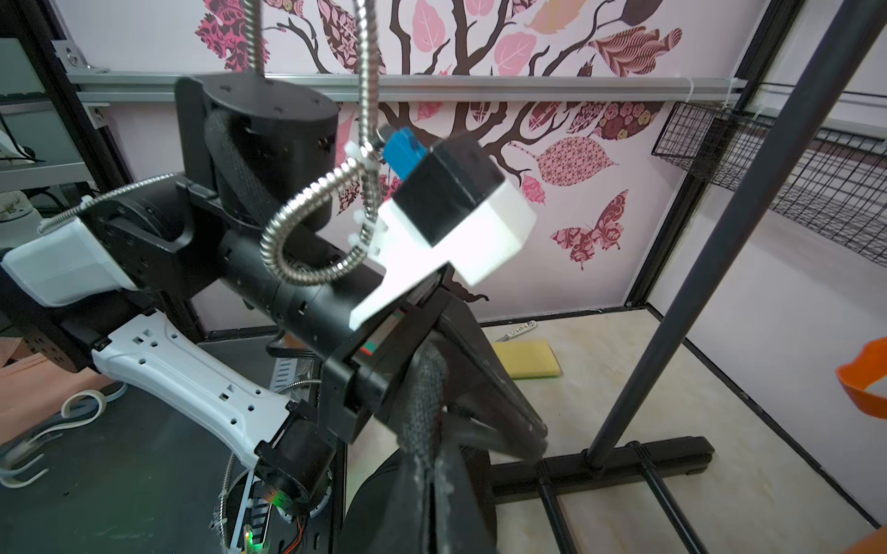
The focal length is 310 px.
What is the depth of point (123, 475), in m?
0.43
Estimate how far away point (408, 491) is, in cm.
6.9
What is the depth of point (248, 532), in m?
0.38
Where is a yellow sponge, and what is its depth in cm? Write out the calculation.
Position in the image: (528, 360)
Edge pixels: (525, 341), (528, 377)
Size in the image = √((528 − 525)² + (377 − 341)²) = 36 px
Actual size ≈ 6.9 cm
Distance from the camera = focal length × actual size / size in the image = 310 × 6.9 / 36 = 59.4 cm
